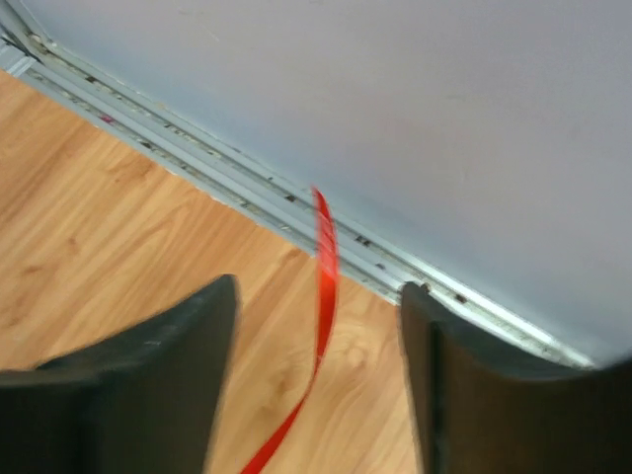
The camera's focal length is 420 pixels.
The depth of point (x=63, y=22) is 43.9 cm.
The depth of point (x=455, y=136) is 23.7 cm.
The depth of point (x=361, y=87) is 25.0 cm.
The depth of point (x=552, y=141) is 19.9 cm.
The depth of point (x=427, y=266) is 40.4 cm.
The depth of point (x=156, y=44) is 36.2 cm.
